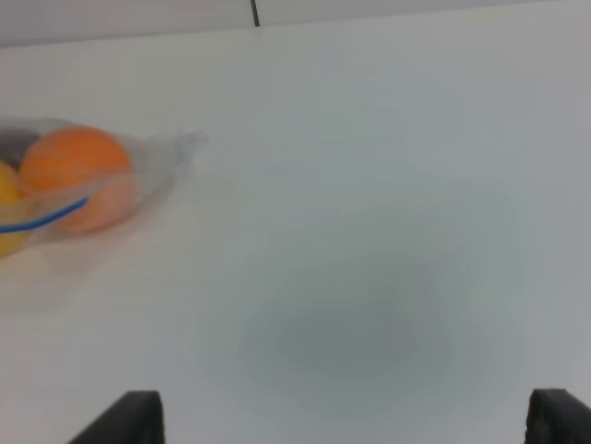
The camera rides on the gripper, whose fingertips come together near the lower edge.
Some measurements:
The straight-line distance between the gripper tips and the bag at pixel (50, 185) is 42.2 cm.
